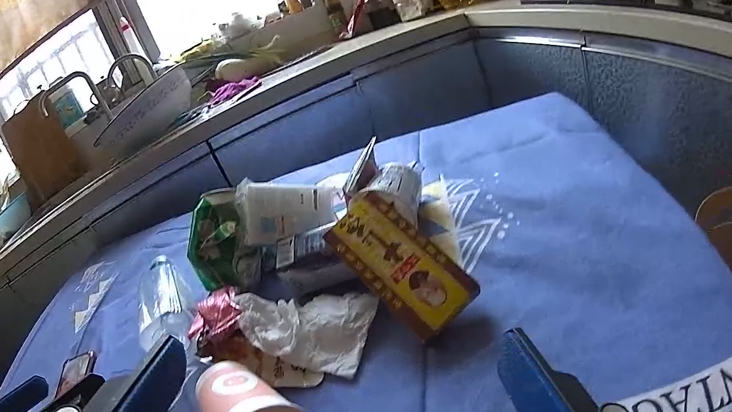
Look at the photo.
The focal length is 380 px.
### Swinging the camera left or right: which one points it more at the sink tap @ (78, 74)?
left

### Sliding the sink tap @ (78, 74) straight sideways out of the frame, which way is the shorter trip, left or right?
left

